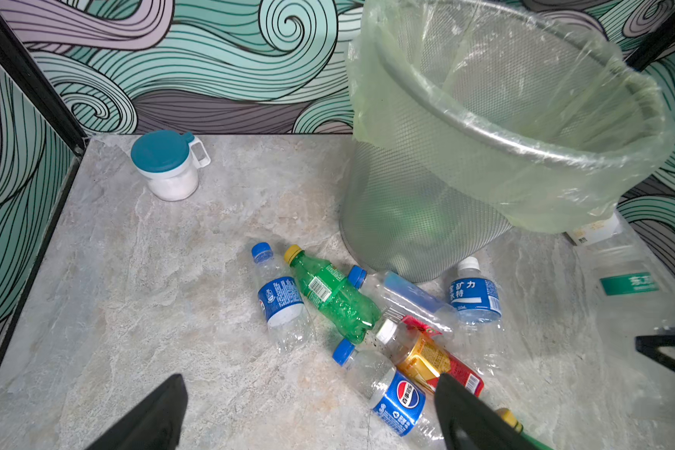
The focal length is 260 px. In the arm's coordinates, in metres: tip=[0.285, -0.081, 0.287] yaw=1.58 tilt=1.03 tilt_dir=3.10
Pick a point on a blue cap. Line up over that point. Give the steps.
Blue cap: pixel (343, 351)
Spot straight below the gripper: (287, 403)
Error right in the image ≈ 0.068 m
Error up in the image ≈ 0.052 m
Image right, in the arm's axes = (cos(yaw), sin(yaw)) = (cos(1.58), sin(1.58)) = (-0.009, 1.000)
Image up, in the arm's axes = (-sin(yaw), cos(yaw)) = (-1.000, -0.009)
Move = error right × image right + error up × image up = 0.068 × (-0.009, 1.000) + 0.052 × (-1.000, -0.009) = (-0.053, 0.068) m
New position = tip + move = (0.285, -0.081) + (-0.053, 0.068) = (0.232, -0.013) m
Length of the move = √((-0.053)² + 0.068²) = 0.086 m
Lined up to begin with (within 0.02 m)? 0.086 ≥ 0.02, so no
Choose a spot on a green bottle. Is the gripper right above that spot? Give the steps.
Green bottle: pixel (350, 310)
Spot straight below the gripper: (287, 403)
Error right in the image ≈ 0.080 m
Error up in the image ≈ 0.099 m
Image right, in the arm's axes = (cos(yaw), sin(yaw)) = (cos(1.58), sin(1.58)) = (-0.009, 1.000)
Image up, in the arm's axes = (-sin(yaw), cos(yaw)) = (-1.000, -0.009)
Move = error right × image right + error up × image up = 0.080 × (-0.009, 1.000) + 0.099 × (-1.000, -0.009) = (-0.100, 0.079) m
New position = tip + move = (0.285, -0.081) + (-0.100, 0.079) = (0.185, -0.002) m
Length of the move = √((-0.100)² + 0.079²) = 0.127 m
Lined up (within 0.02 m)? 0.127 ≥ 0.02, so no
